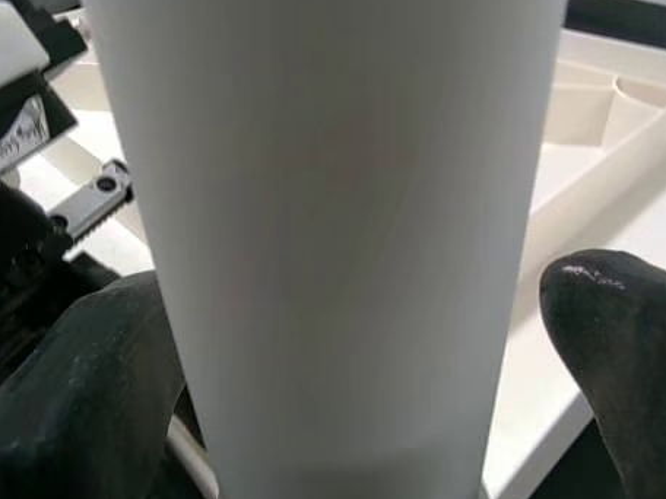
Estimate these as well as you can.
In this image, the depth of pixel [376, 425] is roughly 2.5in.
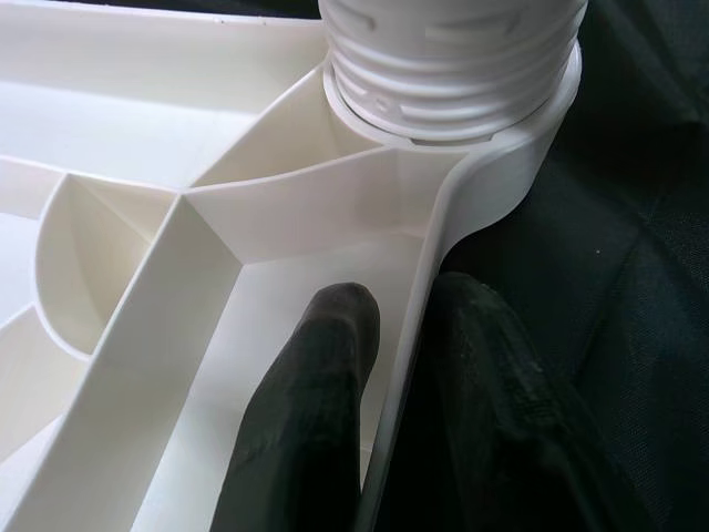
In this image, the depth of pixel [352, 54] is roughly 3.4in.
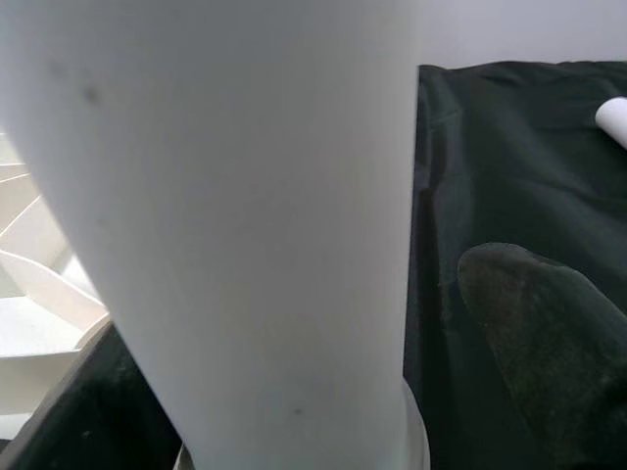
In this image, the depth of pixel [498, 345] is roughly 3.2in.
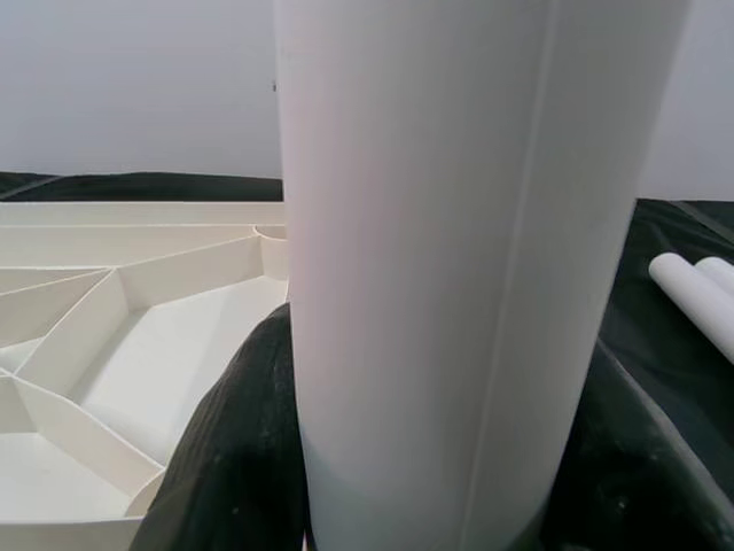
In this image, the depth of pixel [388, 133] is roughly 2.0in.
